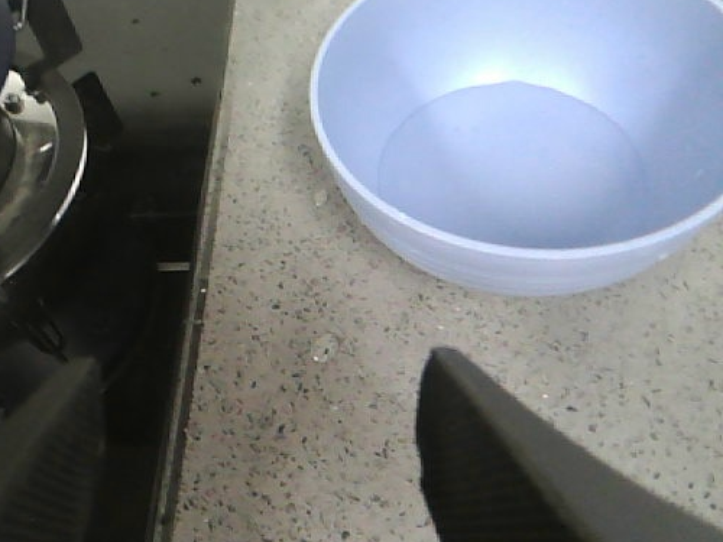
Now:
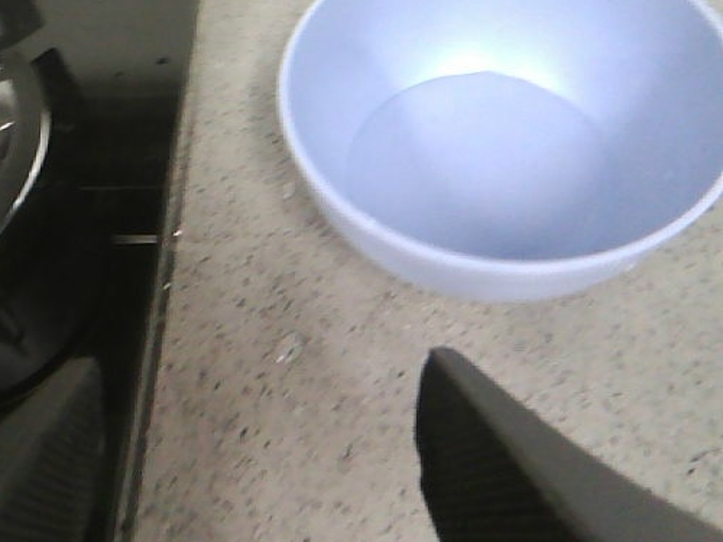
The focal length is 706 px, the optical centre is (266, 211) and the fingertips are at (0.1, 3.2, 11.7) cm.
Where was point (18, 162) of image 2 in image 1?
[59, 177]
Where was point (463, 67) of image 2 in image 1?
[489, 77]
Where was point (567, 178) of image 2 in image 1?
[596, 179]
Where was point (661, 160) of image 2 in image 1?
[690, 158]
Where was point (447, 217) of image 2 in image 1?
[478, 214]
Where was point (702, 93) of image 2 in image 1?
out of view
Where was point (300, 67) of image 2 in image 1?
[327, 77]
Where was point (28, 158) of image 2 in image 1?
[69, 173]
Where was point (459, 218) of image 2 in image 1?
[490, 216]
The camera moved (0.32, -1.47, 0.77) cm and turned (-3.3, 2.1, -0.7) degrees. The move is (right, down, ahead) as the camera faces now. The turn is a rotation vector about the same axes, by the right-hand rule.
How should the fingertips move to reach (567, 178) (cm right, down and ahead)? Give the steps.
Same point in image 1: (596, 179)
Lens distortion: small
Corrected for the turn = (596, 179) rotated by (3.3, -2.1, 0.7) degrees = (567, 143)
Parallax in y = 143 - 178 = -35 px
Pixels from centre = 143 - 211 = -68 px
Depth = (focal length * move down - pixels from centre * move ahead) / parallax = (706 * (-1.47) - (-68) * 0.77) / (-35) = (-1037.82 - (-52.36)) / (-35) = -985.46 / (-35) = 28.2 cm
Right of the camera = (x - centre x) * depth / focal length = (567 - 266) * 28.2 / 706 = 12.0 cm
Down from the camera = (y - centre y) * depth / focal length = (178 - 211) * 28.2 / 706 = -1.3 cm
From the fingertips = (right, down, depth) - fingertips = (12.0, -1.3, 28.2) - (0.1, 3.2, 11.7) = (11.9, -4.5, 16.5) cm
Would closing now pinch that exact spot? no
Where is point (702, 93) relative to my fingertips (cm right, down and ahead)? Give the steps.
Same point in image 1: out of view, so can't triangulate
Estimated depth ~ 23.5 cm
Right of the camera ~ 14.3 cm
Down from the camera ~ -3.9 cm
From the fingertips = (right, down, depth) - fingertips = (14.3, -3.9, 23.5) - (0.1, 3.2, 11.7) = (14.2, -7.1, 11.8) cm
Would closing now pinch that exact spot? no
